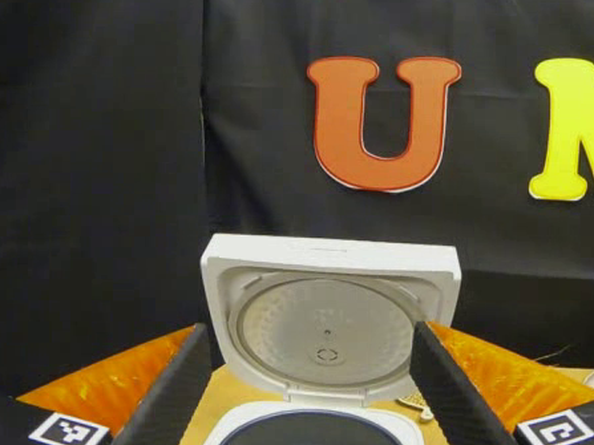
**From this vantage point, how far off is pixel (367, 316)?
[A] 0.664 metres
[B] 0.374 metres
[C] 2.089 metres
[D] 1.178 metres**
B

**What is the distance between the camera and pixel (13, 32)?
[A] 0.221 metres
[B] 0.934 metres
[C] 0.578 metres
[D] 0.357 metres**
C

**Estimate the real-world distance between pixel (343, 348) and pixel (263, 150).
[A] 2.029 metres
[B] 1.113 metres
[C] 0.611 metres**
C

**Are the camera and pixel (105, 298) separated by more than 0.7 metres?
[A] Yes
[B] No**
A

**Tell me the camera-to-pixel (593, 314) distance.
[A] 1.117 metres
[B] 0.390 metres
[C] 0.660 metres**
C

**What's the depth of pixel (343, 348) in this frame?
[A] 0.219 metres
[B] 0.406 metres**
B

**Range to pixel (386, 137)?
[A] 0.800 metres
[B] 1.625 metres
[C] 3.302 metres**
A

